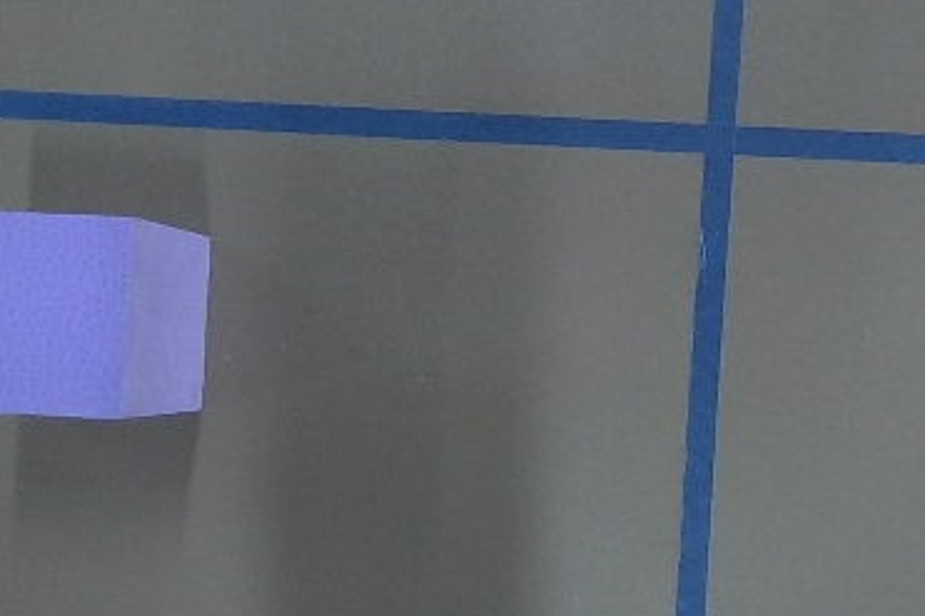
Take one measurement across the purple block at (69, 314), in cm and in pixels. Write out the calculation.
Actual size ≈ 6.0 cm
Opposite edges: (64, 414), (75, 215)
Apparent size = √((75 - 64)² + (414 - 215)²) = 199 px
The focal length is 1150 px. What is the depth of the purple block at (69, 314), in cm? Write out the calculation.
Distance = focal length · actual size / apparent size = 1150 · 6.0 / 199 = 34.7 cm
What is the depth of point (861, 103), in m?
0.392
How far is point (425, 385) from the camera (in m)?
0.399
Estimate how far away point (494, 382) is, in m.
0.397
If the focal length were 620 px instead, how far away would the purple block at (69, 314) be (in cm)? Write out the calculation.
Distance = focal length · actual size / apparent size = 620 · 6.0 / 199 = 18.7 cm
